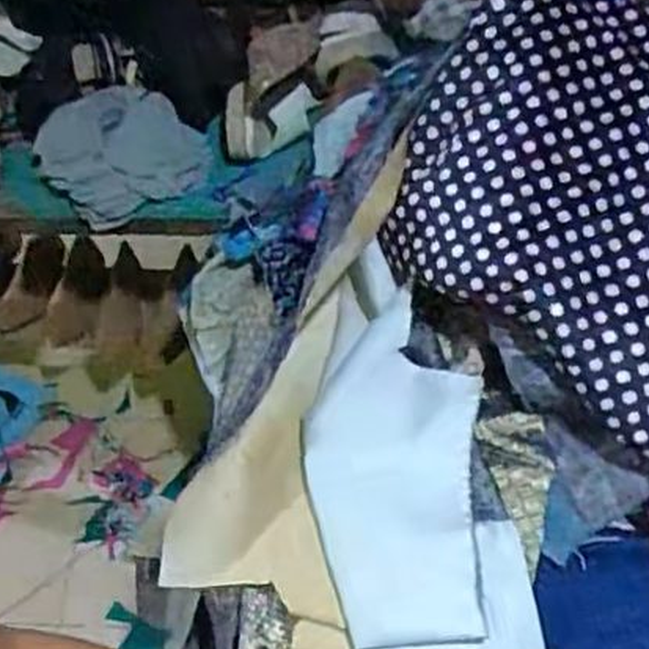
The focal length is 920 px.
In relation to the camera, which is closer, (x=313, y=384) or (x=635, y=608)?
(x=635, y=608)

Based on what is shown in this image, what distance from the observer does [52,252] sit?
1.601 metres

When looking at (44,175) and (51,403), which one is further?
(51,403)

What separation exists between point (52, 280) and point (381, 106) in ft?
2.911

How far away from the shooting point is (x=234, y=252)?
1034mm

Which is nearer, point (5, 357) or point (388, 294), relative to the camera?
point (388, 294)

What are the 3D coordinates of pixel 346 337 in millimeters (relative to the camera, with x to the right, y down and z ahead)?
(20, 13, 862)

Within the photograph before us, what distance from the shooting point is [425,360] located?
2.788 feet

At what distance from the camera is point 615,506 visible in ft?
2.573

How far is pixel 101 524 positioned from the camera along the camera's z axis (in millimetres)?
1520

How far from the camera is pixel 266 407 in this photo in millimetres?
872

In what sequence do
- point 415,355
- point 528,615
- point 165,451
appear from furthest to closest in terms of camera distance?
point 165,451 > point 415,355 > point 528,615

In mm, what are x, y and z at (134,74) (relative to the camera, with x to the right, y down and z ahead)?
(-250, -326, 1219)

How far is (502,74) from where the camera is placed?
2.640 ft

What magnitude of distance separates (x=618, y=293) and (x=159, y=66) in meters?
0.696

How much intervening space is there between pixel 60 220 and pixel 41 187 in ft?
0.154

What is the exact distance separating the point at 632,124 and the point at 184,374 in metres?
1.082

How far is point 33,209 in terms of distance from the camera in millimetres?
1149

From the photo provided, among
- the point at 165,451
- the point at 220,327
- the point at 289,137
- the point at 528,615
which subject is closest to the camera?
the point at 528,615

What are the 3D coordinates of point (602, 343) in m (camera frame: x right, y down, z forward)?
(0.218, 0.016, 0.743)

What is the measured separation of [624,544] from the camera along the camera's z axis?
2.530ft

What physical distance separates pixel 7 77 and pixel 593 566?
3.172 ft

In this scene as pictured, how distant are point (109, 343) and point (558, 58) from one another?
3.596 feet
